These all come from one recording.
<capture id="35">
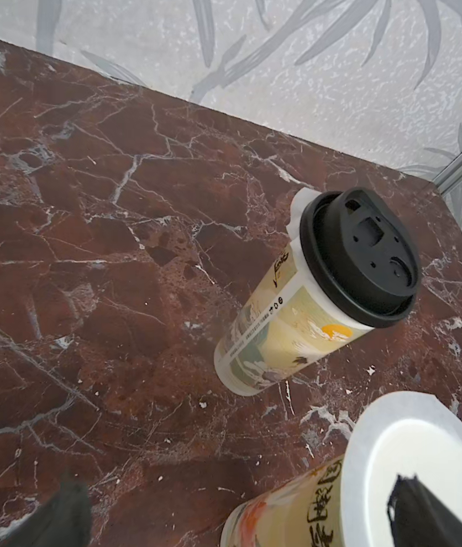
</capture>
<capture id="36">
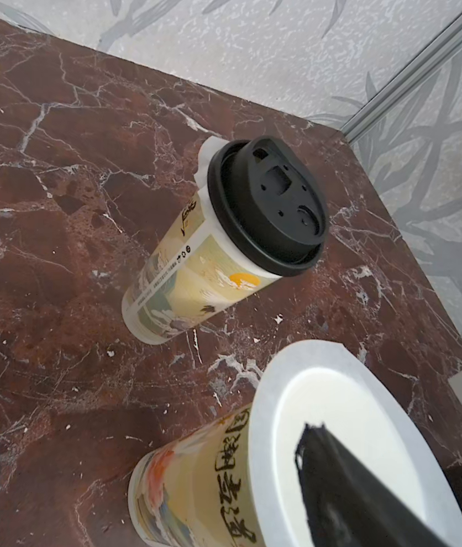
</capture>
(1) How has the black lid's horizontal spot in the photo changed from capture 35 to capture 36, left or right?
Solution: left
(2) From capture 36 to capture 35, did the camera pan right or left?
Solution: left
